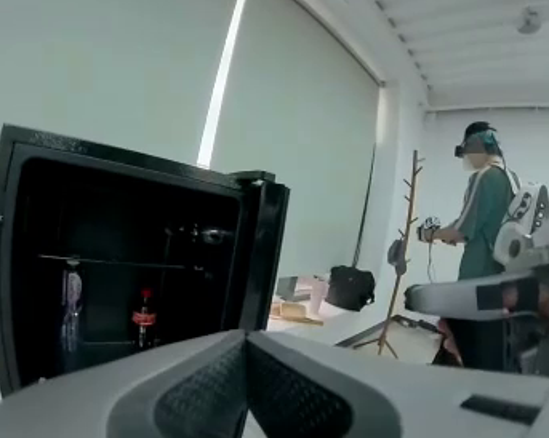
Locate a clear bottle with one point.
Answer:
(71, 307)

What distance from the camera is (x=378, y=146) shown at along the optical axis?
233.4 centimetres

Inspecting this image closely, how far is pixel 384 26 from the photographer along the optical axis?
70.62 inches

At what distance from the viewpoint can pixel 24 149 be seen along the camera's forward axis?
188 mm

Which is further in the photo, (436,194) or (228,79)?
(436,194)

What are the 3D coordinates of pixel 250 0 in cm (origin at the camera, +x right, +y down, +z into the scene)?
(-10.9, -132.0, 115.2)

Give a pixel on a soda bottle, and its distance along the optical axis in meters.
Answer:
(144, 317), 0.532 meters

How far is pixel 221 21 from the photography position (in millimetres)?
1054

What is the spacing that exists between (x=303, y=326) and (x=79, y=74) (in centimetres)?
174.2

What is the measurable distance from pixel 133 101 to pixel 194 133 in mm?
312

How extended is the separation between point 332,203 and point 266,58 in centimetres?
115.5

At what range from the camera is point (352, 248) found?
2275mm

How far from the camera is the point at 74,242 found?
435mm

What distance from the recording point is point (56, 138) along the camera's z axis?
0.212 metres

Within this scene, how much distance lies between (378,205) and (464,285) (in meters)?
2.298

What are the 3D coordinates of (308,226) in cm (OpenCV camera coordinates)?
(24.2, 5.2, 173.3)

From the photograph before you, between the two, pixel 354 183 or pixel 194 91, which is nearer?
pixel 194 91

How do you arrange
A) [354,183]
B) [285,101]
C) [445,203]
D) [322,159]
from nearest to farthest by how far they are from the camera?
[285,101], [322,159], [354,183], [445,203]

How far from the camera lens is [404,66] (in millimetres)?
2228
